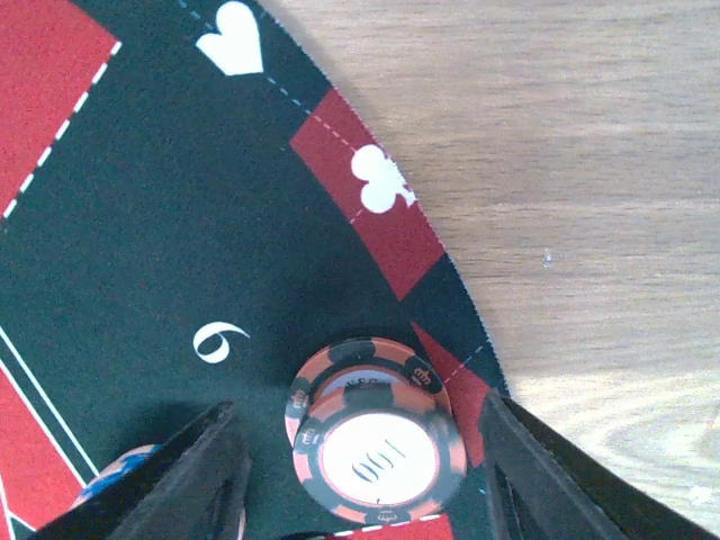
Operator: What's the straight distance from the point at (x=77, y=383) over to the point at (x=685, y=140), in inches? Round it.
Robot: It comes to 6 in.
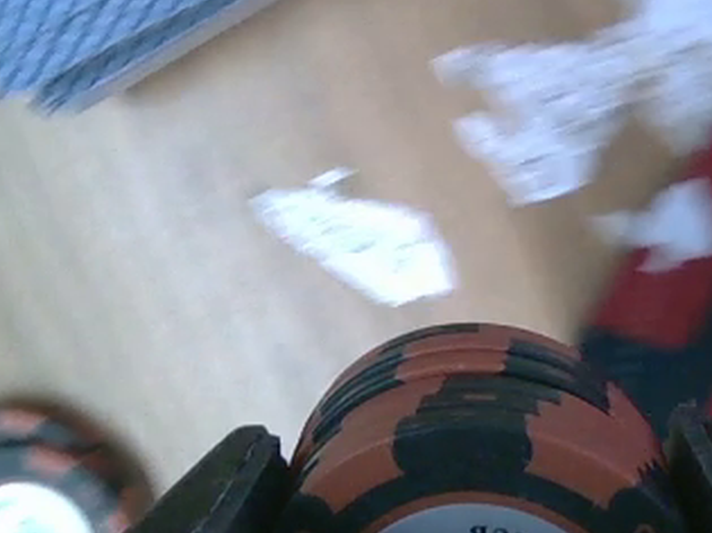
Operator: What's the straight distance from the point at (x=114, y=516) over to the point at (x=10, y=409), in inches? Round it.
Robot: It comes to 1 in.
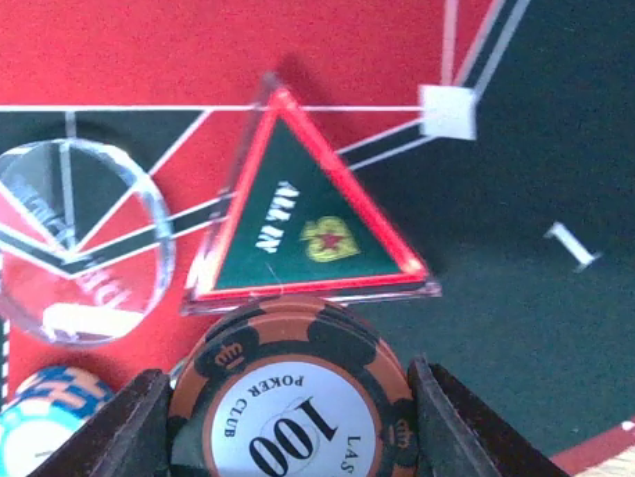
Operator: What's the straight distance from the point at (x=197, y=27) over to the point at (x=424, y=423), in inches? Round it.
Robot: It comes to 4 in.
